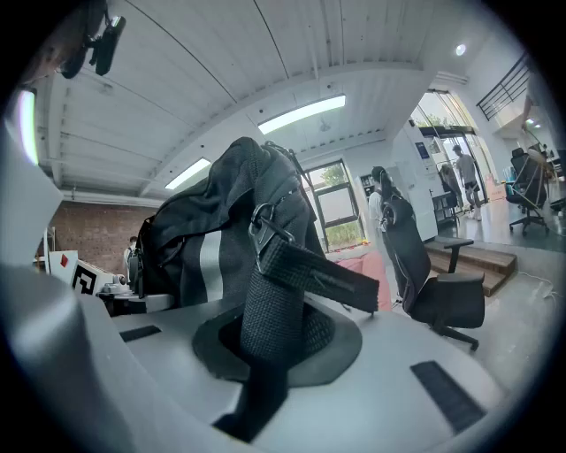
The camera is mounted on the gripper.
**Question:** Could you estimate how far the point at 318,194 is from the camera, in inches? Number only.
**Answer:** 129.9

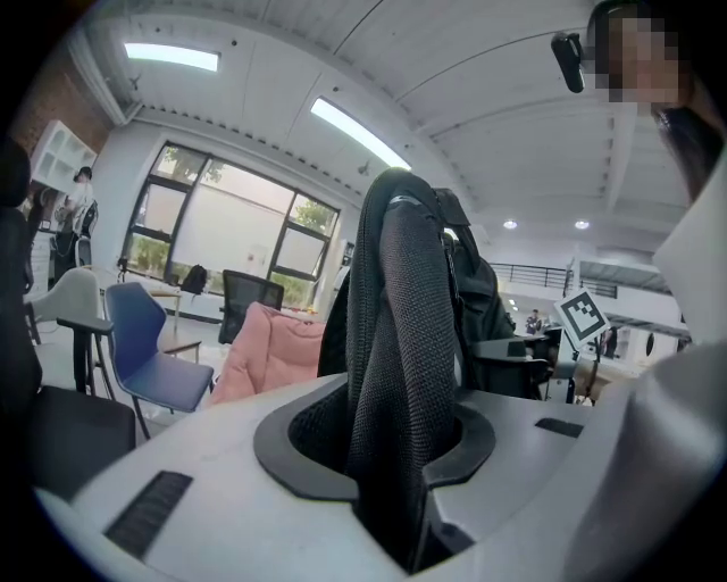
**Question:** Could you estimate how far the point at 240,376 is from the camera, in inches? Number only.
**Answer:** 21.2

